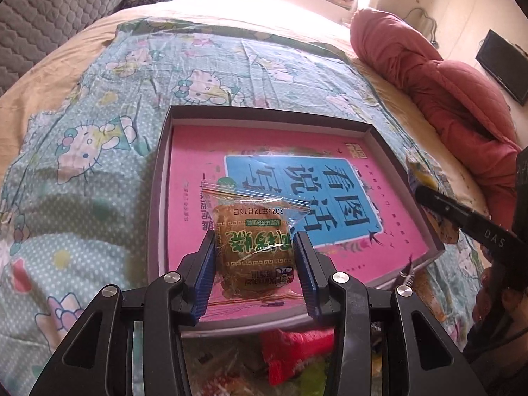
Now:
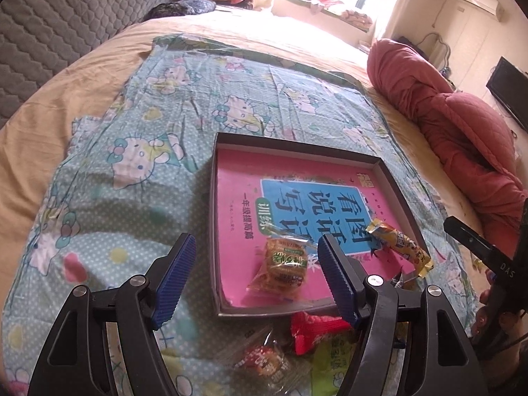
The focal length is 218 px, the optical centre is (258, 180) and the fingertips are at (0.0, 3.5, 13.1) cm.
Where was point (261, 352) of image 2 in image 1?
[222, 383]
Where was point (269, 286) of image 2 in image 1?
[233, 291]
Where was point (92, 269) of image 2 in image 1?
[34, 276]
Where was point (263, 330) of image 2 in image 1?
[225, 353]
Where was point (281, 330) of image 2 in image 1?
[253, 348]
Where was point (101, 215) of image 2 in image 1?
[46, 215]
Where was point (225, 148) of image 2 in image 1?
[181, 124]
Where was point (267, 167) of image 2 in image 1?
[233, 142]
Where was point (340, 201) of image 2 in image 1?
[326, 176]
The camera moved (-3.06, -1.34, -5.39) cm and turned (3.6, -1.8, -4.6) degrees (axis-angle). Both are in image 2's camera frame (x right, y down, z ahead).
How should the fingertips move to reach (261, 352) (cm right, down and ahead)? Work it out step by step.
In image 1: (222, 383)
Lens distortion: too large to triangulate
Estimated depth ≈ 13.3 cm
Right of the camera ≈ 0.2 cm
Down from the camera ≈ 13.7 cm
Offset = (right, down, depth) - fingertips = (0.2, 13.7, 13.3) - (0.0, 3.5, 13.1) = (0.2, 10.2, 0.2) cm
Between the fingers? no
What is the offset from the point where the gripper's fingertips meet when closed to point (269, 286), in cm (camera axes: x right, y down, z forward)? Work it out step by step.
In image 1: (233, 291)
Lens distortion: too large to triangulate
Estimated depth ≈ 18.4 cm
Right of the camera ≈ 1.0 cm
Down from the camera ≈ 9.8 cm
Offset = (right, down, depth) - fingertips = (1.0, 9.8, 18.4) - (0.0, 3.5, 13.1) = (1.0, 6.3, 5.3) cm
Between the fingers? no
